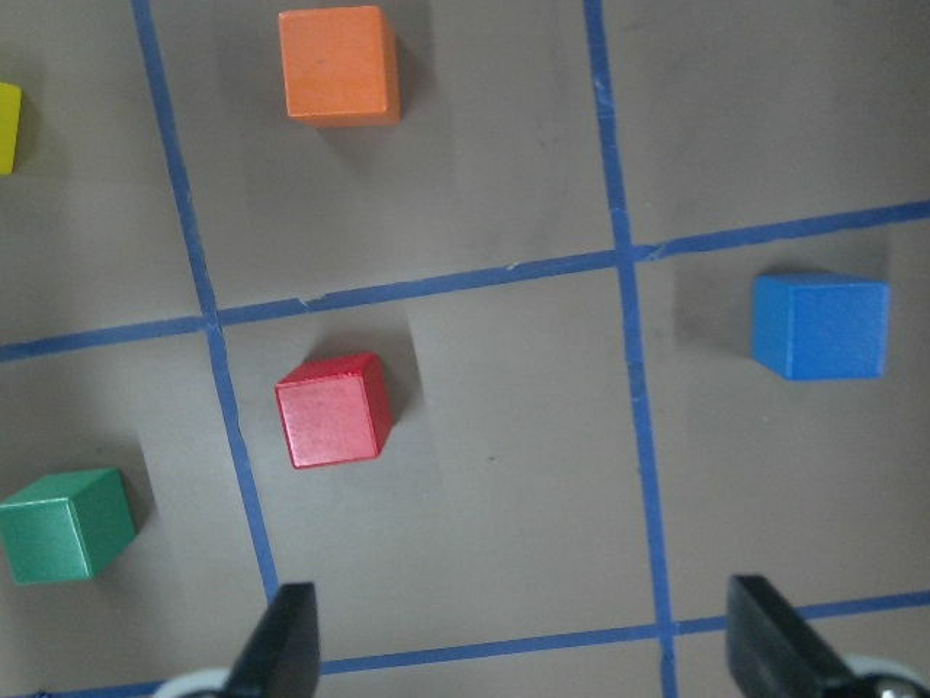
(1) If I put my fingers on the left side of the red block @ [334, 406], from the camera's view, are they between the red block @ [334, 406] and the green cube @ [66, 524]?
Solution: Yes
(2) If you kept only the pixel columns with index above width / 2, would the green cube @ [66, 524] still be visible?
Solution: No
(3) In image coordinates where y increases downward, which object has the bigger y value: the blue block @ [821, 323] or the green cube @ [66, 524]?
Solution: The green cube
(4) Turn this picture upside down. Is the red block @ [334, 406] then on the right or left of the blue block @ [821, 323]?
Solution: Right
